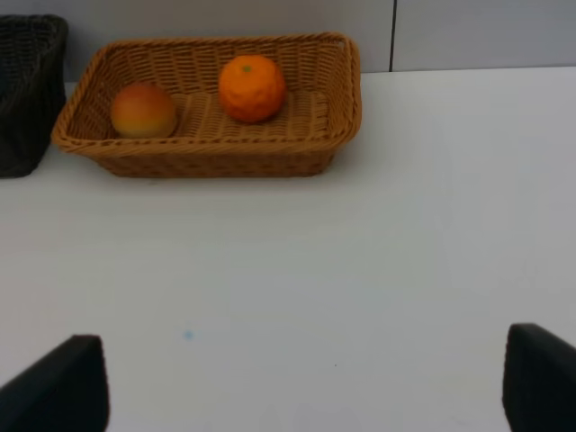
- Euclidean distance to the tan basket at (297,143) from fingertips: 15.0 inches
